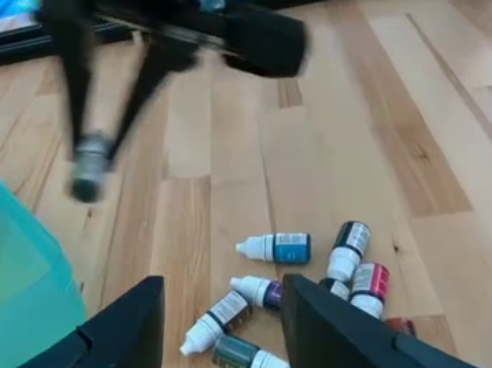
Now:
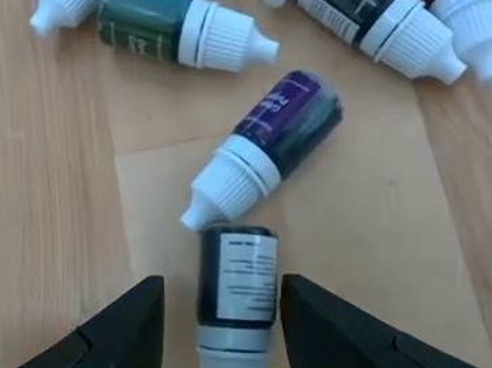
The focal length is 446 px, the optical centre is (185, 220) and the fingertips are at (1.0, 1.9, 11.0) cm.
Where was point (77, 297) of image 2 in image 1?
out of view
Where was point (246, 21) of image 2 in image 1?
[284, 364]
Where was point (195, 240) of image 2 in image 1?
out of view
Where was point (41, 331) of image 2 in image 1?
out of view
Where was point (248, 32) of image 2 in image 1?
out of view
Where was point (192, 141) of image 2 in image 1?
out of view
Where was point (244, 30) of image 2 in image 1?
out of view
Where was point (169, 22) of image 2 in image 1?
[246, 359]
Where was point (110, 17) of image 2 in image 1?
[218, 353]
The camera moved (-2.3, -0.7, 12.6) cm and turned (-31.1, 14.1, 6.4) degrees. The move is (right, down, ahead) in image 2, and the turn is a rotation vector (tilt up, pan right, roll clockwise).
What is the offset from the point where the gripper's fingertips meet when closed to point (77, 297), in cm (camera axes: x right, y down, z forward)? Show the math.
Same point in image 1: out of view, so can't triangulate
Depth by eye: about 12.0 cm
Right of the camera = (x - centre x) * depth / focal length = (77 - 185) * 12.0 / 446 = -2.9 cm
Down from the camera = (y - centre y) * depth / focal length = (297 - 220) * 12.0 / 446 = 2.1 cm
From the fingertips = (right, down, depth) - fingertips = (-2.9, 2.1, 12.0) - (1.0, 1.9, 11.0) = (-3.9, 0.2, 1.0) cm
Between the fingers? maybe
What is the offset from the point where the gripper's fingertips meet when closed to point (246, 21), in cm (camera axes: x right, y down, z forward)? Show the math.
Same point in image 1: (284, 364)
Lens distortion: small
With the camera's turn undone = (284, 364) rotated by (31.1, -14.1, -6.4) degrees = (171, 109)
Parallax in y = 109 - 21 = 88 px
Pixels from centre = 109 - 220 = -111 px
Depth = (focal length * move down - pixels from centre * move ahead) / parallax = (446 * (-0.7) - (-111) * 12.6) / 88 = (-312.2 - (-1398.6)) / 88 = 1086.4 / 88 = 12.3 cm
Right of the camera = (x - centre x) * depth / focal length = (246 - 185) * 12.3 / 446 = 1.7 cm
Down from the camera = (y - centre y) * depth / focal length = (21 - 220) * 12.3 / 446 = -5.5 cm
From the fingertips = (right, down, depth) - fingertips = (1.7, -5.5, 12.3) - (1.0, 1.9, 11.0) = (0.7, -7.4, 1.3) cm
Between the fingers? no
